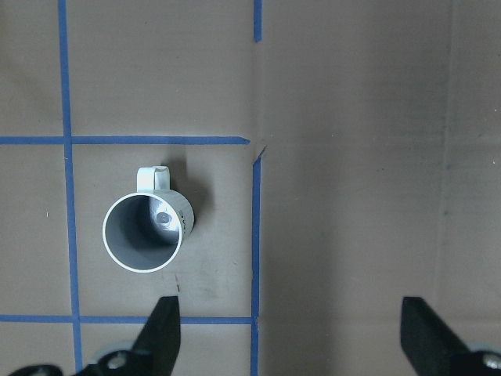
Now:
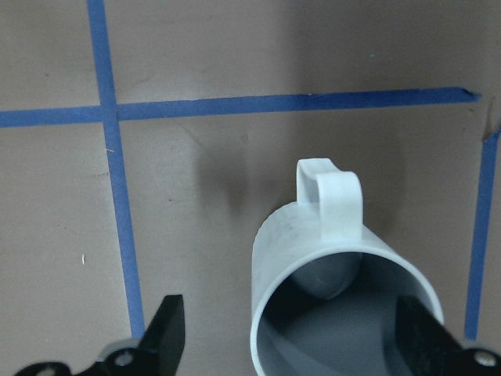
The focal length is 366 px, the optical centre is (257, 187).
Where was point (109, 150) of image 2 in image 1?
[65, 158]
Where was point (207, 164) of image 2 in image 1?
[114, 167]
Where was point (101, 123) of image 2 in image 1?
[63, 144]
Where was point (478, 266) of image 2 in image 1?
[258, 231]
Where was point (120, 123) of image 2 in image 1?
[72, 145]
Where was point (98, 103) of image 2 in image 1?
[62, 135]
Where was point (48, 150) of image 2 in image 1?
[36, 156]
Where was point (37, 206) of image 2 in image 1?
[27, 184]
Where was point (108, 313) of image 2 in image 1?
[57, 246]
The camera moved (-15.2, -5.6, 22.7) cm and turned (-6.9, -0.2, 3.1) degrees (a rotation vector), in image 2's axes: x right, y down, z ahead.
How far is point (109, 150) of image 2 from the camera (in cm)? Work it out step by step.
Match in image 1: (65, 158)
Lens distortion: small
With the camera's turn undone = (65, 158) rotated by (6.9, 0.2, -3.1) degrees = (61, 124)
Parallax in x = 61 - 109 = -48 px
Pixels from centre = 61 - 257 = -196 px
Depth = (focal length * move right - pixels from centre * move ahead) / parallax = (366 * (-15.2) - (-196) * 22.7) / (-48) = (-5563.2 - (-4449.2)) / (-48) = -1114 / (-48) = 23.2 cm
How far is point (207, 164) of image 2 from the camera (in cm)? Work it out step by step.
Match in image 1: (114, 167)
Lens distortion: small
With the camera's turn undone = (114, 167) rotated by (6.9, 0.2, -3.1) degrees = (112, 130)
Parallax in x = 112 - 207 = -95 px
Pixels from centre = 112 - 257 = -145 px
Depth = (focal length * move right - pixels from centre * move ahead) / parallax = (366 * (-15.2) - (-145) * 22.7) / (-95) = (-5563.2 - (-3291.5)) / (-95) = -2271.7 / (-95) = 23.9 cm
